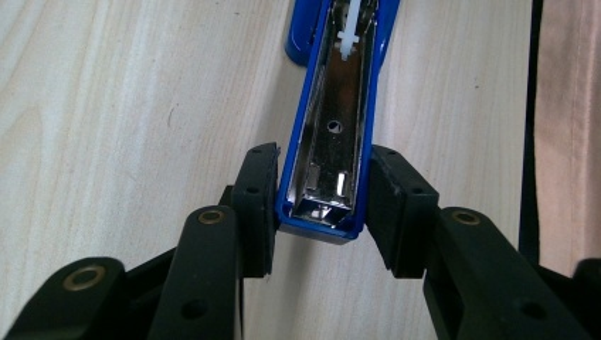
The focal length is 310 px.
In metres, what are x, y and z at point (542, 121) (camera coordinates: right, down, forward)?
(0.139, -0.028, 0.176)

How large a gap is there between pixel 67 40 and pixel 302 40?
0.11 metres

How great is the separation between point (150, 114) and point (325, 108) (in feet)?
0.29

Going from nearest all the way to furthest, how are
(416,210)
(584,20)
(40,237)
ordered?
(416,210), (40,237), (584,20)

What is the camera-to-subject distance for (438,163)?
155 millimetres

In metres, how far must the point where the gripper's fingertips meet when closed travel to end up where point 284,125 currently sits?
0.05

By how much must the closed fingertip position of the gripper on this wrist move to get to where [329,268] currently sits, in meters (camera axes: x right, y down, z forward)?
(0.003, 0.043, 0.029)

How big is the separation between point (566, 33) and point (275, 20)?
160 mm

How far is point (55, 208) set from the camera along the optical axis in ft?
0.43

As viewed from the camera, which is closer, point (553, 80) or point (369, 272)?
point (369, 272)

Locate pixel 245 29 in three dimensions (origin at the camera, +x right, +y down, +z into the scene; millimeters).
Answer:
(-28, -71, 155)

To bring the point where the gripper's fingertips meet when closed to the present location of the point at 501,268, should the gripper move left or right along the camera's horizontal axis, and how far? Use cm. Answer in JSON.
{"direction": "right", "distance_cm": 2.8}

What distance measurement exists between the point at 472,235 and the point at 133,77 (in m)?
0.15

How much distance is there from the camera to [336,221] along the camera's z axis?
8.8 centimetres

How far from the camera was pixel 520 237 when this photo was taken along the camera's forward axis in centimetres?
17.2

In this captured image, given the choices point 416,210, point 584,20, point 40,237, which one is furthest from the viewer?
point 584,20

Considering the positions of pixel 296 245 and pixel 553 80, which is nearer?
pixel 296 245

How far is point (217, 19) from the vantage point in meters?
0.15

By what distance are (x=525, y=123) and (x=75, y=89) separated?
0.23 metres

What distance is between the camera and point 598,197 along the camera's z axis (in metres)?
0.16

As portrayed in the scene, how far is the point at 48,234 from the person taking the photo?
5.14 inches

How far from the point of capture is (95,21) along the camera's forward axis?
14.7cm

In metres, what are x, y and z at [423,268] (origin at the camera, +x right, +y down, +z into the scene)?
(0.032, 0.026, 0.080)

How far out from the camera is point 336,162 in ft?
0.31

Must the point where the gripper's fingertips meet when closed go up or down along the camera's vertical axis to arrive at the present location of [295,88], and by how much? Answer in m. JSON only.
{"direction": "up", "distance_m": 0.042}

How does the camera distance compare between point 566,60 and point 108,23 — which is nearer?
point 108,23

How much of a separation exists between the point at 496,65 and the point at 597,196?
8.8 cm
